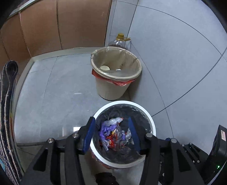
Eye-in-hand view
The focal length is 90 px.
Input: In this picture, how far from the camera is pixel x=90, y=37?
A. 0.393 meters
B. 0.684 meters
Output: B.
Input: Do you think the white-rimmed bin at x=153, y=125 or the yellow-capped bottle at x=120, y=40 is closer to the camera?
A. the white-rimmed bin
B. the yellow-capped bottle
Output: A.
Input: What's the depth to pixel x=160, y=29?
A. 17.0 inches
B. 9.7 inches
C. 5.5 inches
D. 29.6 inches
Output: B.
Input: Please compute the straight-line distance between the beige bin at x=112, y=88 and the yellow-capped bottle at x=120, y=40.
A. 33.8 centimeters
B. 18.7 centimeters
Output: A.
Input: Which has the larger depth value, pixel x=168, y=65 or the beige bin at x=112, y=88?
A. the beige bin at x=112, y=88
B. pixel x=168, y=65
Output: A.
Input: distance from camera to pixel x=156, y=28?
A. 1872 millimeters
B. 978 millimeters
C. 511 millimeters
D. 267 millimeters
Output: D.
